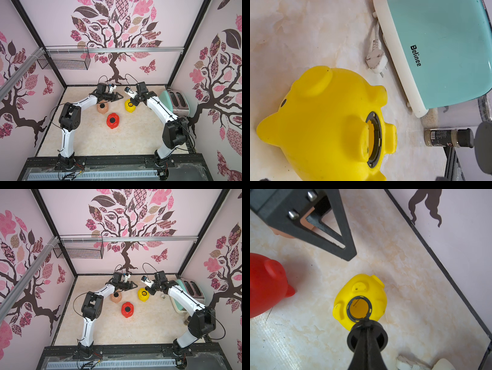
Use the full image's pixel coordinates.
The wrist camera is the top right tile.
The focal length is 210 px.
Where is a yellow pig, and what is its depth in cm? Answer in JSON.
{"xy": [327, 132], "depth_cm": 16.4}
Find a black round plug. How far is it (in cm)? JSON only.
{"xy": [491, 149], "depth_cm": 15.0}
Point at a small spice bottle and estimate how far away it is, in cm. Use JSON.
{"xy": [447, 137], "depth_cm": 50.9}
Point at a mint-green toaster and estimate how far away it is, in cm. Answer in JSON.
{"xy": [444, 39], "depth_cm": 40.7}
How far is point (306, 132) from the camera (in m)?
0.168
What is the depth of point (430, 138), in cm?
53.8
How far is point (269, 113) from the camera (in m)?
0.218
